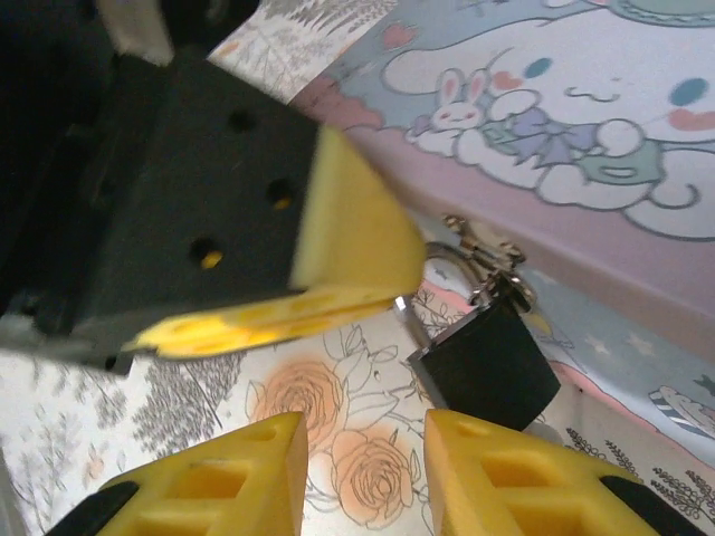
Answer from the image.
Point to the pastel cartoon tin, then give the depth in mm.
x=536, y=123, 99 millimetres
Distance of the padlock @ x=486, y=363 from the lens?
Roughly 103 millimetres.
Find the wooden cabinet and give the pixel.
Wooden cabinet not found.
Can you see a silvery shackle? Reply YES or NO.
YES.
